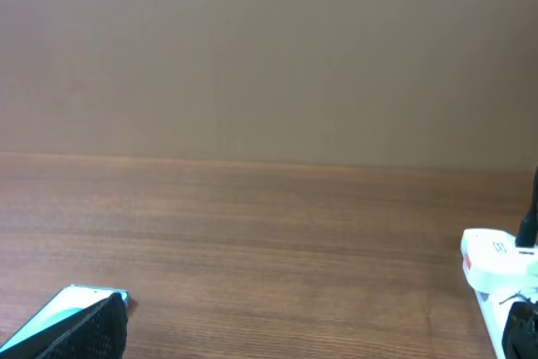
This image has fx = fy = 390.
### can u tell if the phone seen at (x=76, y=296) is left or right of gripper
left

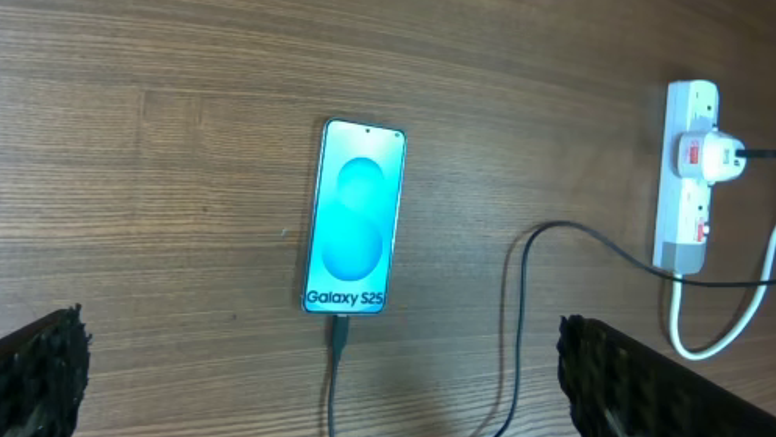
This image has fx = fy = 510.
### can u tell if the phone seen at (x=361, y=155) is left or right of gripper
right

